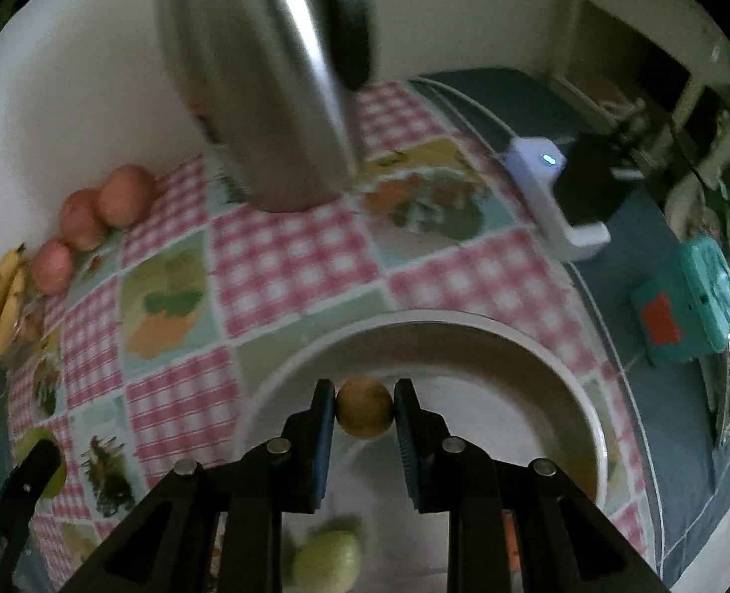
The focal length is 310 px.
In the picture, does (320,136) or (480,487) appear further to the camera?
(320,136)

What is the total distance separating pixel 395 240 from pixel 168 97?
0.966ft

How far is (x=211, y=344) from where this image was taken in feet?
0.680

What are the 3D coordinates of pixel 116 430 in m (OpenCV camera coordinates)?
(-0.226, 0.118, 0.187)

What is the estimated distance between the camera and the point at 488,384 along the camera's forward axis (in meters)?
0.173

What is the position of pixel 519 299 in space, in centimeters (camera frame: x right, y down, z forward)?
(10.9, 0.1, 19.7)

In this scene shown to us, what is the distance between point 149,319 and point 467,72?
1.546 ft

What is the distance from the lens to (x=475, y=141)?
257 mm

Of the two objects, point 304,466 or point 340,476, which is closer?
point 304,466

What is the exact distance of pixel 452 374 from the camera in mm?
179

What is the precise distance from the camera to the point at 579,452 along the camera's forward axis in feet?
0.437

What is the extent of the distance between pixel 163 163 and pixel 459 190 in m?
0.338

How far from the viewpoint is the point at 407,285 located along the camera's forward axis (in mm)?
208

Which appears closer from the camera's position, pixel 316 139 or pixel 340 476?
pixel 340 476

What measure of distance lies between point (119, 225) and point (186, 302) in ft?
0.523

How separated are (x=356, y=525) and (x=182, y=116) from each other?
0.417 meters

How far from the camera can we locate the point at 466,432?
17.0cm

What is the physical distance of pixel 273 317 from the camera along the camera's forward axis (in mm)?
210

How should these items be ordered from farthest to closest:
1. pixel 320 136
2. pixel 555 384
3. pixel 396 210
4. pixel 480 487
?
pixel 396 210 > pixel 320 136 > pixel 555 384 > pixel 480 487

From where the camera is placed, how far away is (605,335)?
0.179 metres

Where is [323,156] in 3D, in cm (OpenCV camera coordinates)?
(-3.0, -10.4, 20.9)

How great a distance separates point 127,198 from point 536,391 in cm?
40.1

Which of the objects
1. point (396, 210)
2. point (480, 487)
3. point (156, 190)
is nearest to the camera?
point (480, 487)
